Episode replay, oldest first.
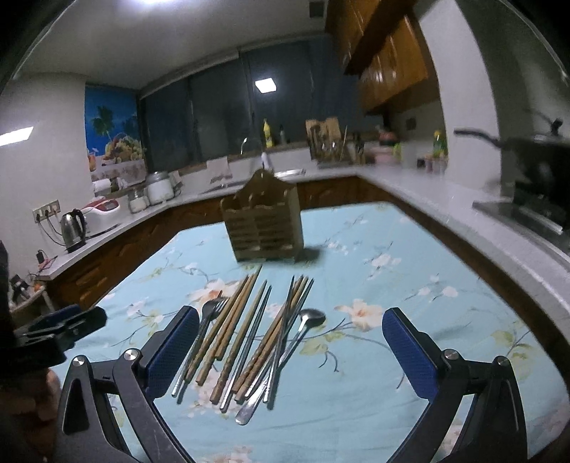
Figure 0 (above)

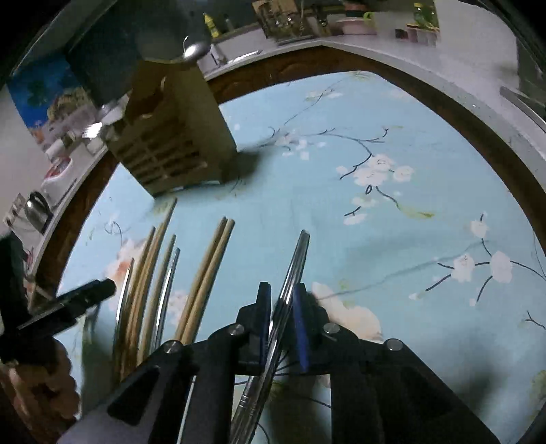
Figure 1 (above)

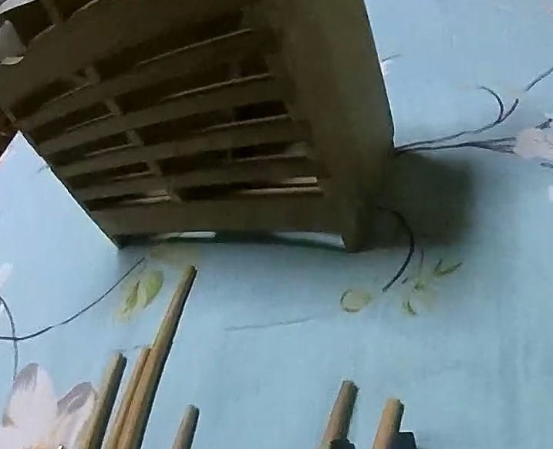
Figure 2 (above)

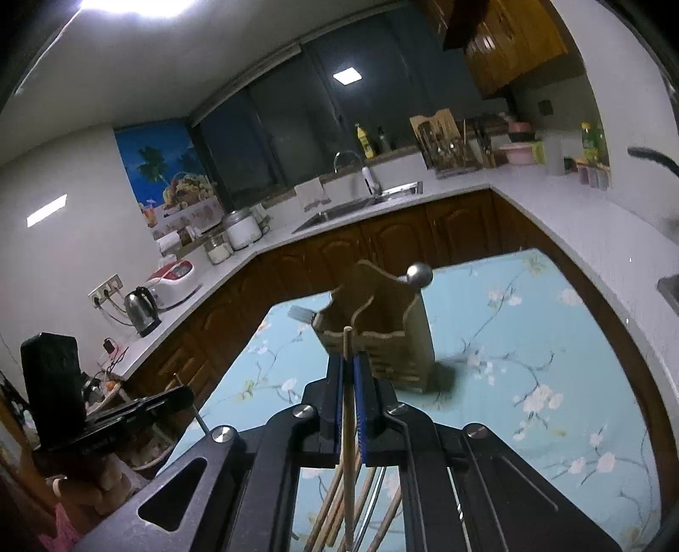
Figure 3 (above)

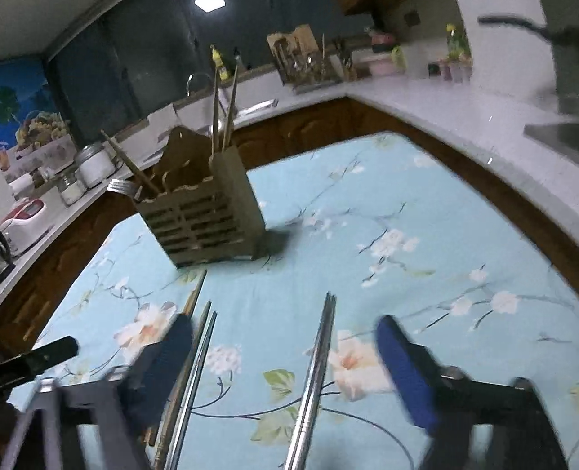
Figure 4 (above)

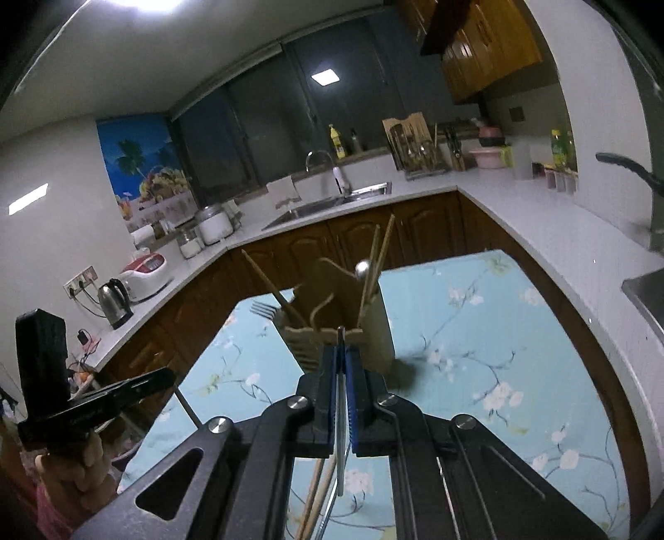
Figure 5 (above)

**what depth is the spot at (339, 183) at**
around 63.5in

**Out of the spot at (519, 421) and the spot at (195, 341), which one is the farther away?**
the spot at (195, 341)

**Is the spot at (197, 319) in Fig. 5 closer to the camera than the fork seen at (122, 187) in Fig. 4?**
no

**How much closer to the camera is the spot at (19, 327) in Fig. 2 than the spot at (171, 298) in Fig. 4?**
3.7in

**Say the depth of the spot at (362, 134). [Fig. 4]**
around 46.4in

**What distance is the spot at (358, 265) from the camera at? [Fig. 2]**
around 6.5in

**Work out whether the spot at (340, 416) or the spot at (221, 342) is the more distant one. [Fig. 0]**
the spot at (221, 342)

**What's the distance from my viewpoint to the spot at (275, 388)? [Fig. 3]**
around 18.6in

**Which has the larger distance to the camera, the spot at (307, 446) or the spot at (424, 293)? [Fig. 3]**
the spot at (424, 293)

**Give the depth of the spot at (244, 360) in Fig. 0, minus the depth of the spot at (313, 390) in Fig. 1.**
5.0in

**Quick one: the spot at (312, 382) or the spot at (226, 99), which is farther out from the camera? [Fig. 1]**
the spot at (226, 99)

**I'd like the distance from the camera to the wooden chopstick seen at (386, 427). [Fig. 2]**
around 4.6in

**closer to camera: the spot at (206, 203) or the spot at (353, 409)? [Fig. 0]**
the spot at (353, 409)

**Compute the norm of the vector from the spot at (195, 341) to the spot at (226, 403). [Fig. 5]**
around 38.3in

